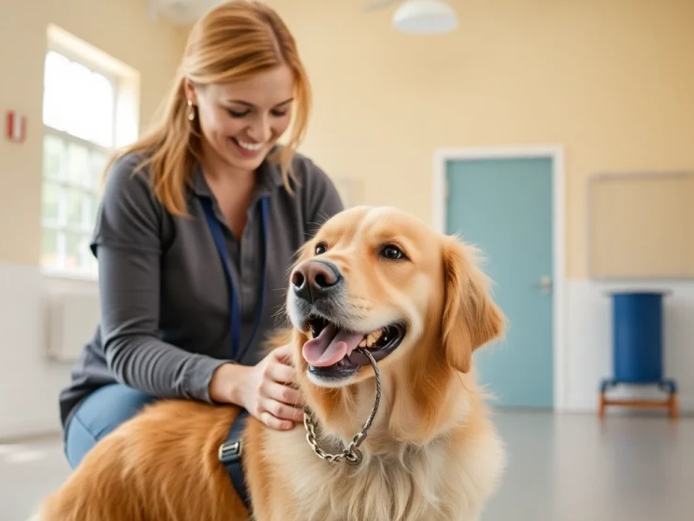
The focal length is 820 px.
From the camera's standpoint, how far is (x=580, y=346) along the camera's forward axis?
7821 mm

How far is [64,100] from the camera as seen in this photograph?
651 cm

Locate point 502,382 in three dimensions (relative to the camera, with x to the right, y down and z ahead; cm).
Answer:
(151, 118, 796)

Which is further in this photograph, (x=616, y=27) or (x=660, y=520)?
(x=616, y=27)

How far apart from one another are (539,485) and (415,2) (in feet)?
13.7

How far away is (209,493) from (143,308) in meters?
0.54

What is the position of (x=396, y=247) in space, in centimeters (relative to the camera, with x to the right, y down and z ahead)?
(9, -2, 145)

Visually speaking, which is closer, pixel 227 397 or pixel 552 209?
pixel 227 397

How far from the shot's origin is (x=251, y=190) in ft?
6.78

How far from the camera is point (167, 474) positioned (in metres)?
1.45

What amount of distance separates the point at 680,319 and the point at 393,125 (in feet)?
10.9

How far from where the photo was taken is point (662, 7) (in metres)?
7.91

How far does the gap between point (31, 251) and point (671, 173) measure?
5691 mm

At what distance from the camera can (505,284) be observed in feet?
26.3

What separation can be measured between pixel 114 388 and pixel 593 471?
2.69 meters

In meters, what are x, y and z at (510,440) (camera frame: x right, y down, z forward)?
(1.02, 1.13, 5.16)

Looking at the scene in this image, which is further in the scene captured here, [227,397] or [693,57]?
[693,57]

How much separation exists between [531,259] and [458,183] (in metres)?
1.04

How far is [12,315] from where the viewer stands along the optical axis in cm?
557

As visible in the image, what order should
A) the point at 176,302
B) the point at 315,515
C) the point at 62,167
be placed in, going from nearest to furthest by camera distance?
1. the point at 315,515
2. the point at 176,302
3. the point at 62,167

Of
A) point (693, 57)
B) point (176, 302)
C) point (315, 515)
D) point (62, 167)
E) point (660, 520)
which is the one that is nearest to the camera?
point (315, 515)

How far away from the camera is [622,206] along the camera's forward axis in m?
7.84

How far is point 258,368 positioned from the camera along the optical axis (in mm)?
1504
